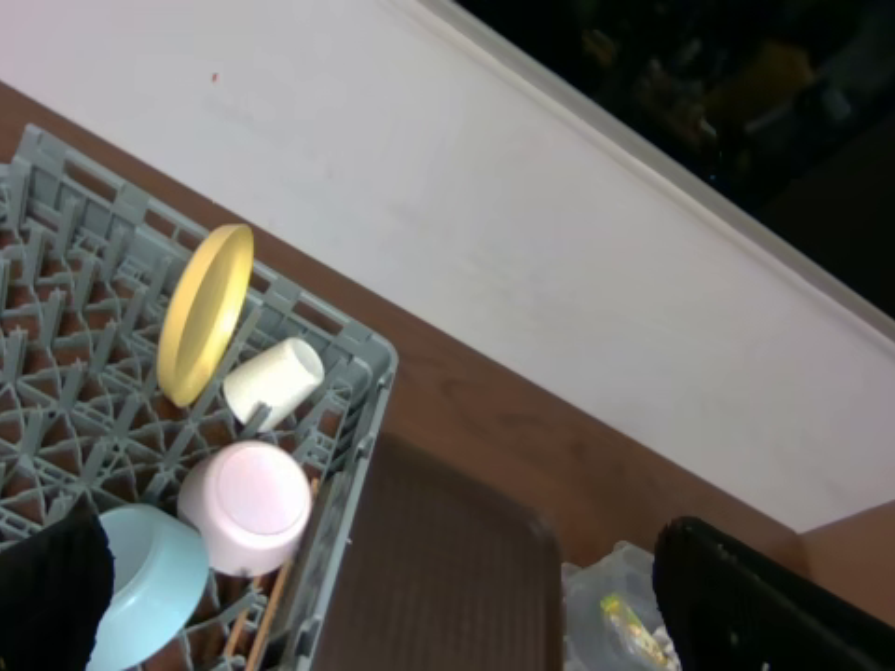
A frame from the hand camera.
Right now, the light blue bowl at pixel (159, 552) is 0.38 metres from the gripper tips.
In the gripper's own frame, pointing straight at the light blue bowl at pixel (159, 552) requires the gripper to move down.
